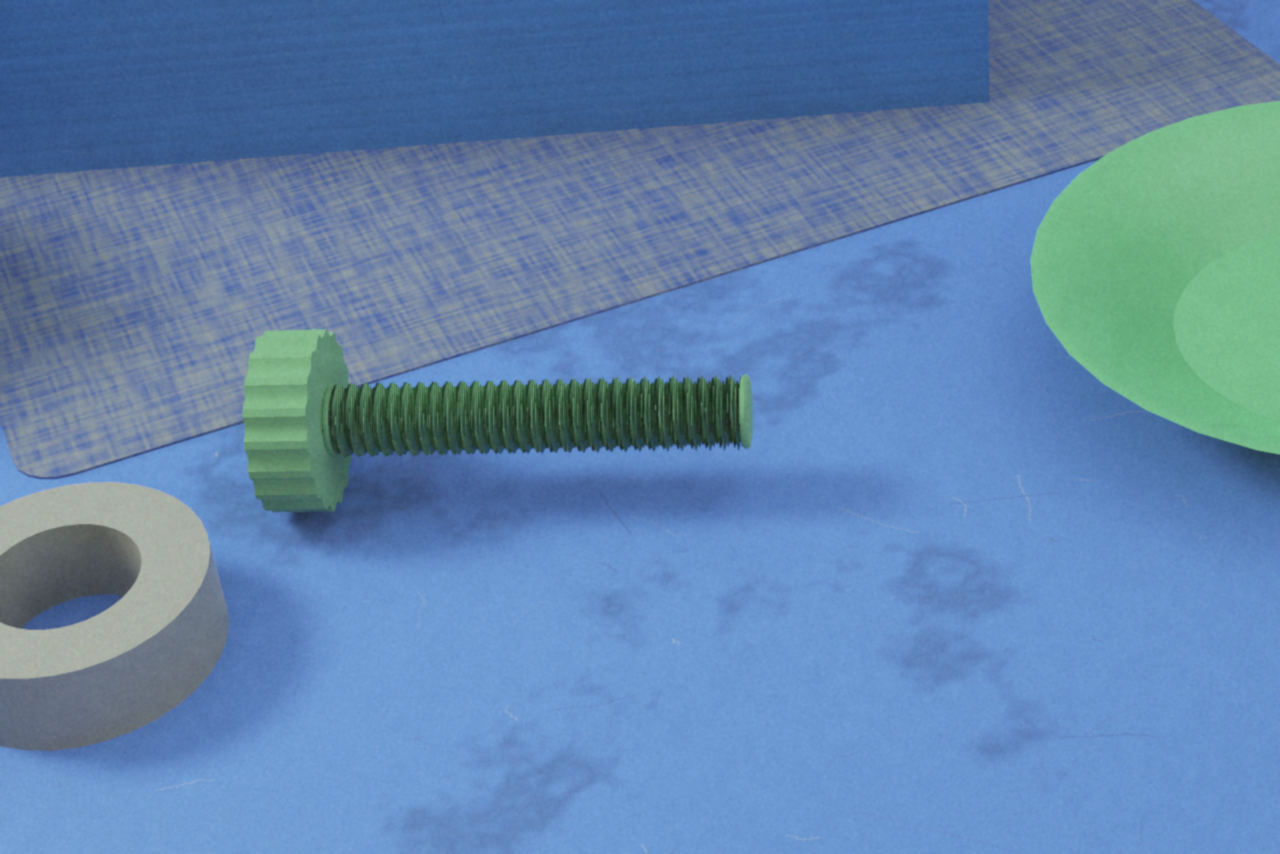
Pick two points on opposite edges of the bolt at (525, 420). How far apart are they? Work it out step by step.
True span ≈ 10.4 cm
Endpoints: (243, 420), (752, 420)
Span in the image = 752 − 243 = 509 px
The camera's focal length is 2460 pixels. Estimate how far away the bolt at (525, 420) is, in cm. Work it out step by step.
Distance from the camera = focal length × true span ÷ span in the image = 2460 × 10.4 ÷ 509 = 50.3 cm
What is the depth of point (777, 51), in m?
0.62
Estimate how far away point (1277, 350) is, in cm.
53.0
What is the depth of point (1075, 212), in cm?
55.4
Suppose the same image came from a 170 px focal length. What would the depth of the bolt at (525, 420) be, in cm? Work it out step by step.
Distance from the camera = focal length × true span ÷ span in the image = 170 × 10.4 ÷ 509 = 3.5 cm
